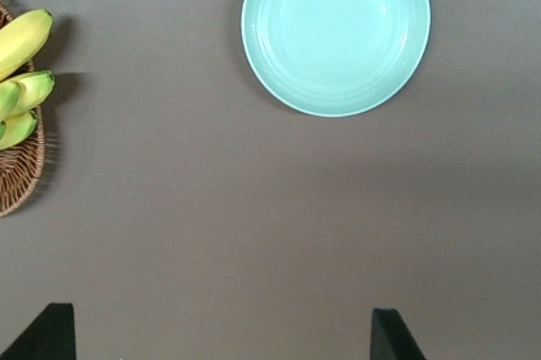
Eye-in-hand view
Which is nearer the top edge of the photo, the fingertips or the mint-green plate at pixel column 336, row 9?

the mint-green plate at pixel column 336, row 9

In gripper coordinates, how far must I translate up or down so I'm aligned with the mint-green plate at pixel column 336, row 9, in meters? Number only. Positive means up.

0.176

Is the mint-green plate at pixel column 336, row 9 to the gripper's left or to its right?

right

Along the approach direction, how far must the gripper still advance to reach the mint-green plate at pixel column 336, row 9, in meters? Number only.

0.398

